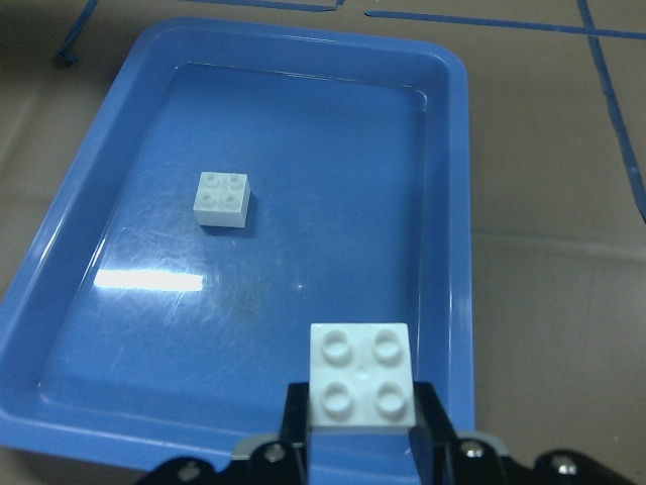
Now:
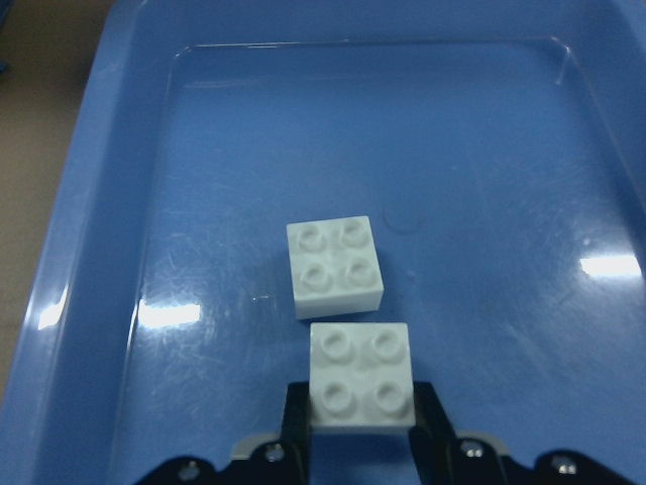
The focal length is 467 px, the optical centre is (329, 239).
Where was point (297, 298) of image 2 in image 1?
[194, 209]
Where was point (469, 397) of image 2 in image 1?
[275, 277]
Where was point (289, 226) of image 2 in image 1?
[202, 173]
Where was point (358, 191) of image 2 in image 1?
[257, 164]
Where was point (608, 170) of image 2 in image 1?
[412, 176]
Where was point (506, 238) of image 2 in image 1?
[331, 203]
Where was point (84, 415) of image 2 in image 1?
[76, 244]
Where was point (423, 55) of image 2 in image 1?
[329, 89]
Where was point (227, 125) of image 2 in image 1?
[194, 115]
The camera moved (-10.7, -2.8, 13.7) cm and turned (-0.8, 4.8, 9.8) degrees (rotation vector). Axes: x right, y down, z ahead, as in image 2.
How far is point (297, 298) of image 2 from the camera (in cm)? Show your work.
Same point in image 1: (194, 209)
Lens distortion: small
Corrected for the turn = (194, 209) rotated by (0.8, -4.8, -9.8) degrees = (147, 229)
Parallax in x = 147 - 297 = -150 px
Pixels from centre = 147 - 329 = -182 px
Depth = (focal length * move right - pixels from centre * move ahead) / parallax = (467 * (-10.7) - (-182) * 13.7) / (-150) = (-4996.9 - (-2493.4)) / (-150) = -2503.5 / (-150) = 16.7 cm
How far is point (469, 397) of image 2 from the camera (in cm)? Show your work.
Same point in image 1: (275, 277)
Lens distortion: small
Corrected for the turn = (275, 277) rotated by (0.8, -4.8, -9.8) degrees = (242, 283)
Parallax in x = 242 - 469 = -227 px
Pixels from centre = 242 - 329 = -87 px
Depth = (focal length * move right - pixels from centre * move ahead) / parallax = (467 * (-10.7) - (-87) * 13.7) / (-227) = (-4996.9 - (-1191.9)) / (-227) = -3805 / (-227) = 16.8 cm
